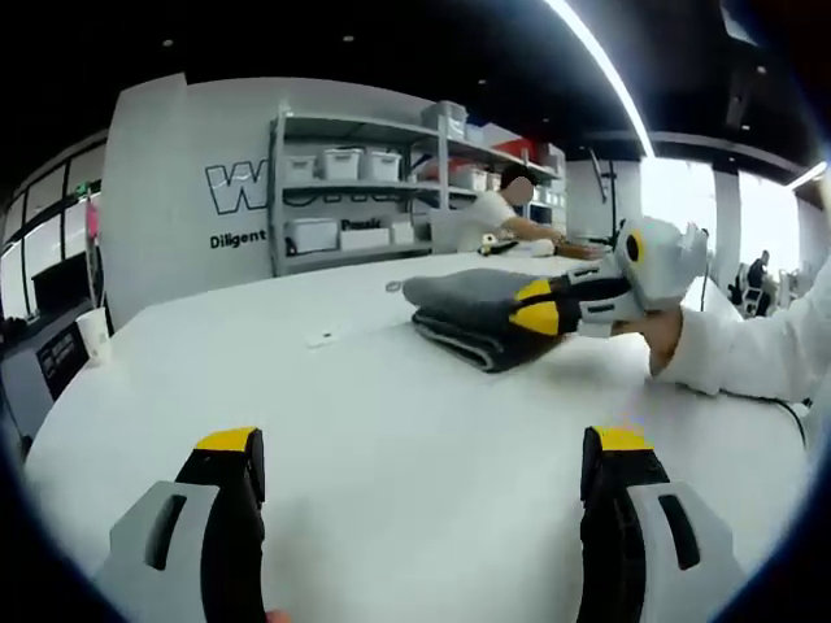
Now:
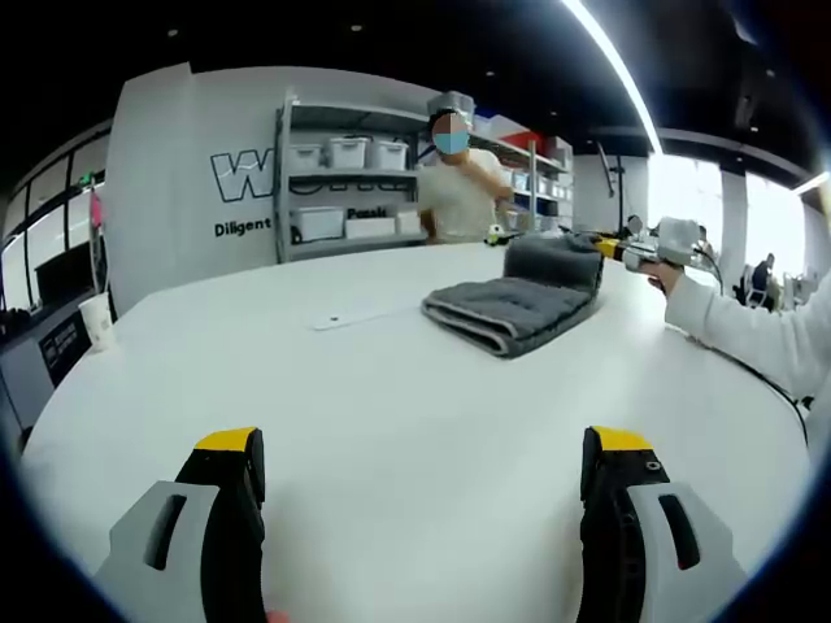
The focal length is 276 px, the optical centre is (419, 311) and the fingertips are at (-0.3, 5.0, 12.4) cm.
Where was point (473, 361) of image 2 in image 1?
[462, 377]
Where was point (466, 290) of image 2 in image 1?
[456, 303]
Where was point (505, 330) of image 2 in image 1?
[492, 345]
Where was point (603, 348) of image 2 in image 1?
[591, 364]
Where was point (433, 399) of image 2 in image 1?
[421, 415]
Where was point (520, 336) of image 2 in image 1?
[506, 351]
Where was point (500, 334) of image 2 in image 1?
[487, 349]
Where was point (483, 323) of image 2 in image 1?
[471, 338]
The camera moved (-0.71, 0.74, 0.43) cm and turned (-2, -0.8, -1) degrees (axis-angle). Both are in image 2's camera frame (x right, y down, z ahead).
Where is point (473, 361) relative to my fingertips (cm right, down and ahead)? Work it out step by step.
Same point in image 1: (462, 377)
Lens distortion: small
With the camera's turn undone = (462, 377) rotated by (2, 0.8, 1) degrees = (465, 368)
Disparity in x = 465 - 473 = -8 px, too small to triangulate
Estimated depth ≈ 24.8 cm
Right of the camera = (x - centre x) · depth / focal length = (473 - 419) · 24.8 / 276 = 4.9 cm
Down from the camera = (y - centre y) · depth / focal length = (361 - 311) · 24.8 / 276 = 4.5 cm
Offset = (right, down, depth) - fingertips = (4.9, 4.5, 24.8) - (-0.3, 5.0, 12.4) = (5.2, -0.5, 12.4) cm
If I closed now, would that point be between the fingertips? no
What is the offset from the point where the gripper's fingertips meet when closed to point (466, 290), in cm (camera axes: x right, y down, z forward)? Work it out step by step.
Same point in image 1: (456, 303)
Lens distortion: small
With the camera's turn undone = (456, 303) rotated by (2, 0.8, 1) degrees = (460, 294)
Disparity in x = 460 - 466 = -6 px, too small to triangulate
Estimated depth ≈ 36.7 cm
Right of the camera = (x - centre x) · depth / focal length = (466 - 419) · 36.7 / 276 = 6.2 cm
Down from the camera = (y - centre y) · depth / focal length = (290 - 311) · 36.7 / 276 = -2.8 cm
Offset = (right, down, depth) - fingertips = (6.2, -2.8, 36.7) - (-0.3, 5.0, 12.4) = (6.5, -7.8, 24.3) cm
If I closed now, would that point be between the fingertips? no
